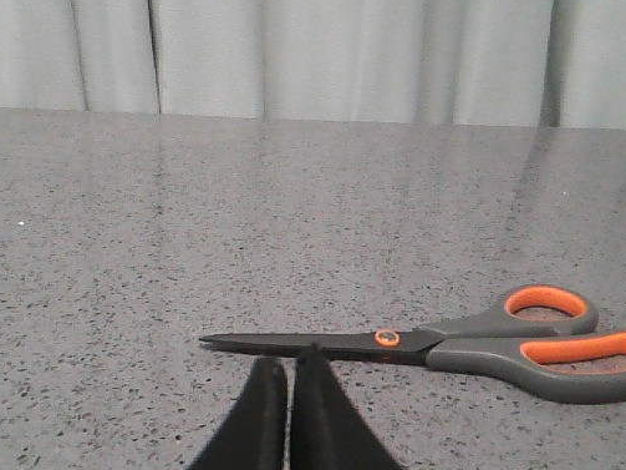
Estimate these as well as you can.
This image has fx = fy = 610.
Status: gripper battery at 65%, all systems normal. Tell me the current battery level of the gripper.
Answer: The gripper battery is at 65%.
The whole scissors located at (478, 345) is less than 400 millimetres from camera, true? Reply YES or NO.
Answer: YES.
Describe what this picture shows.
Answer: A pair of closed scissors with dark blades and grey and orange handles lies on a speckled grey surface, with dark gripper fingers in front and a pale, curtain-like backdrop behind.
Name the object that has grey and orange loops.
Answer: It is a pair of scissors.
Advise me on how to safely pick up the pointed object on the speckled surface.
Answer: Grasp it by the handle end and keep clear of the sharp tip.
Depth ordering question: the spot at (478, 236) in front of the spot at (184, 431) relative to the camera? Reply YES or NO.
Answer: NO.
